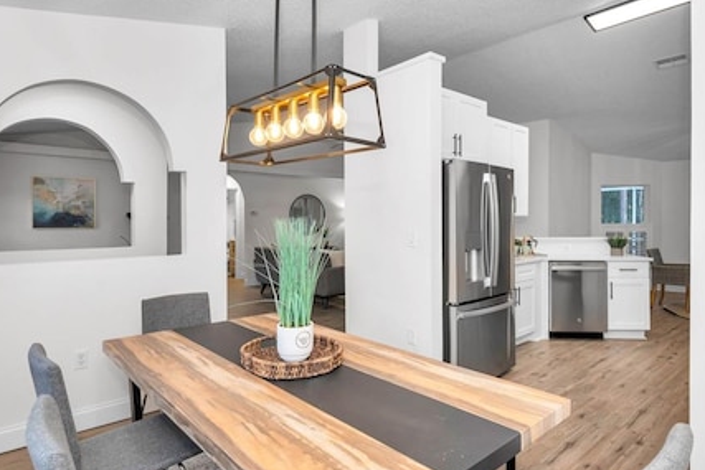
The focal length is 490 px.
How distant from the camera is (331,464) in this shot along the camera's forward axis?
111 centimetres

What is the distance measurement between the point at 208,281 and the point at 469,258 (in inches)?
76.1

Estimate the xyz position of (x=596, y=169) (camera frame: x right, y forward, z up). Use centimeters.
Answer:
(440, 864, 117)

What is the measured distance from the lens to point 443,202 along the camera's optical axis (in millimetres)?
3590

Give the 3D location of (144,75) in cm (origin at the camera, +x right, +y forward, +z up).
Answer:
(-137, 347, 106)

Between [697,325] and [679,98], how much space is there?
500cm

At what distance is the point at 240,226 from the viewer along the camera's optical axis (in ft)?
36.8

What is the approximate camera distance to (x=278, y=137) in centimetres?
218

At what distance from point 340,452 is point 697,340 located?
185 centimetres

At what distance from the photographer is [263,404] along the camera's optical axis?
1479 mm

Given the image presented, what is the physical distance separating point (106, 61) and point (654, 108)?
623cm

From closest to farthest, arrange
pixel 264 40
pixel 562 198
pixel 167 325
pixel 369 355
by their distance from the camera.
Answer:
pixel 369 355 → pixel 167 325 → pixel 264 40 → pixel 562 198

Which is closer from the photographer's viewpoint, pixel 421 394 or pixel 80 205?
pixel 421 394

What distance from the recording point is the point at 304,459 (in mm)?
1135

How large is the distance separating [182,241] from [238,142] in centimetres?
381

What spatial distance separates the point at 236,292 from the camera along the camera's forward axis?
10086 mm

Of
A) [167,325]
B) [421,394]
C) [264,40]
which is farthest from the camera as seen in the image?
[264,40]

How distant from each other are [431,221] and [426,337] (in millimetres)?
803

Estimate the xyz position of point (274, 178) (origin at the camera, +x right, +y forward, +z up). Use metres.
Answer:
(-1.65, 10.94, 1.19)

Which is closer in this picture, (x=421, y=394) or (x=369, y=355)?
(x=421, y=394)

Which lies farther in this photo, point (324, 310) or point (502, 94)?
point (324, 310)

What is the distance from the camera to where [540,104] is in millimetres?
6230

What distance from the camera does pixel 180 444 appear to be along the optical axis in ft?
6.26
